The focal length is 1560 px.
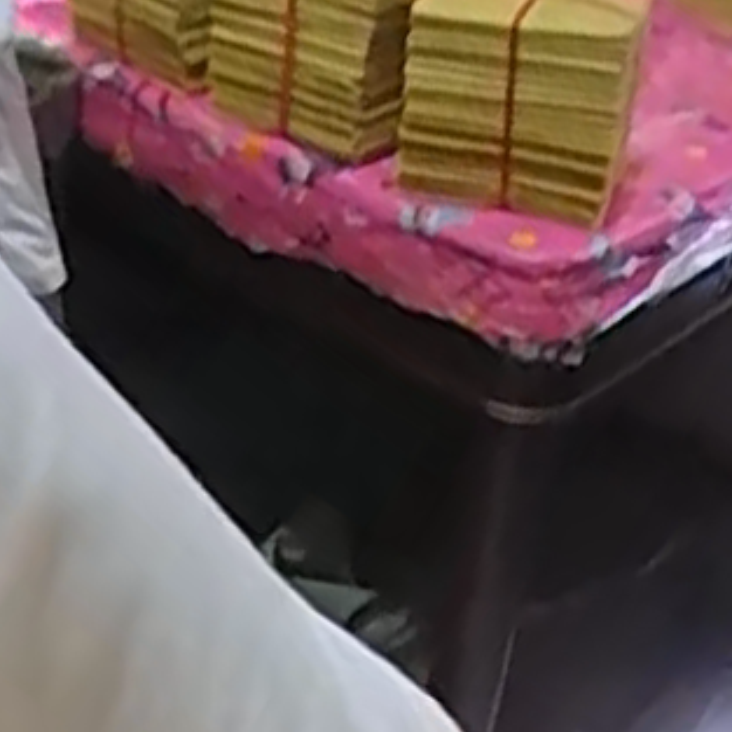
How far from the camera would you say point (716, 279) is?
137.9cm

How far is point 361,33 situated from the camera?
1258 mm

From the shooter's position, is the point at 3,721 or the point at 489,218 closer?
the point at 3,721

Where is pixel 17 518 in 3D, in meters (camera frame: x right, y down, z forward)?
(-0.042, 0.018, 0.188)

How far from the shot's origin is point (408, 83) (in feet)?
4.06

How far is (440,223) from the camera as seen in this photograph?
1231 mm

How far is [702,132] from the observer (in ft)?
4.67

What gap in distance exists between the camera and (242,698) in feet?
0.72

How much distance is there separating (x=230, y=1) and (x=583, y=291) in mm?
381

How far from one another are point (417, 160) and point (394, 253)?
2.95 inches

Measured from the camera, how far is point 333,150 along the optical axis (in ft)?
4.24

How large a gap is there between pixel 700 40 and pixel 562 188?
0.42m

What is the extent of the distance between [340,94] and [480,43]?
0.444ft

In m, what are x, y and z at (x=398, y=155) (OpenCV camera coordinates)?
(0.026, -0.165, 1.264)

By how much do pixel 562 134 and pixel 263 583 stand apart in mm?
1004

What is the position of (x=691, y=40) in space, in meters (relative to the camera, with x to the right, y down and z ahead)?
(0.317, -0.313, 1.566)

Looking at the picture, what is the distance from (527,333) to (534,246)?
0.222 ft

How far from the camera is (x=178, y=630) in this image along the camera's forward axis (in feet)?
0.70

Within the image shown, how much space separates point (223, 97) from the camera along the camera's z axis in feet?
4.46
